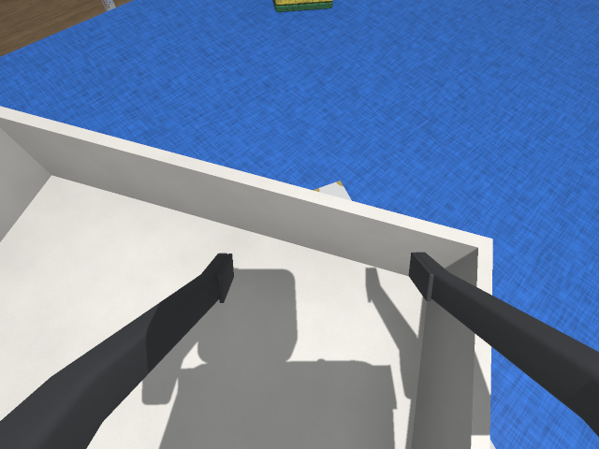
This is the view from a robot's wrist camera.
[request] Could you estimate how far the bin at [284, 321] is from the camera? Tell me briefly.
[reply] Close to 18.7 cm.
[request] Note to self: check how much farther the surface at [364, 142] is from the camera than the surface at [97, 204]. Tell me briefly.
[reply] The surface at [364, 142] sits 4.2 cm further back.
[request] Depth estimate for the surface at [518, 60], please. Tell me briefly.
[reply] Its depth is about 30.9 cm.
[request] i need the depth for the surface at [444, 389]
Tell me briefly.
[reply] 14.6 cm.
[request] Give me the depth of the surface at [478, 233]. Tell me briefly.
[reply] Around 22.5 cm.
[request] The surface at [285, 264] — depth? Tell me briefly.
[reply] Around 20.2 cm.
